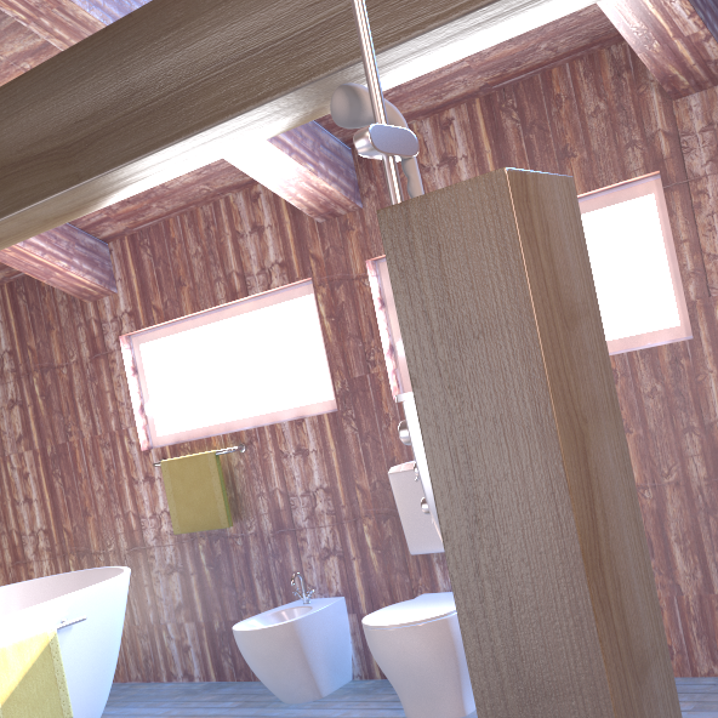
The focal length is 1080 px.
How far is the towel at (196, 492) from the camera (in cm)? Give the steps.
Endpoints: (188, 455), (203, 530)
Real size ≈ 36.2 cm
Size in pixels = √((203 − 188)² + (530 − 455)²) = 76 px
Depth = focal length × real size ÷ size in pixels = 1080 × 36.2 ÷ 76 = 514.4 cm
